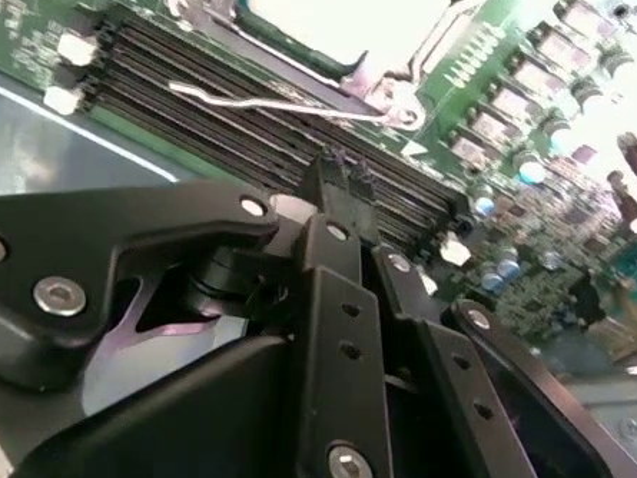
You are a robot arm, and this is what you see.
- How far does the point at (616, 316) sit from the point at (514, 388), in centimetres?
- 13.2 centimetres
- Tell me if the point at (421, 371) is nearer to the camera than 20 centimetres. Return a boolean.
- true
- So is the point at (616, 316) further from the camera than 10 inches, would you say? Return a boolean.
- false
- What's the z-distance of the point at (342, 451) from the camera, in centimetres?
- 6.5 centimetres
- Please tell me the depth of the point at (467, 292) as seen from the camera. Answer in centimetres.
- 24.5 centimetres
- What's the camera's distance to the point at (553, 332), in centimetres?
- 25.0 centimetres
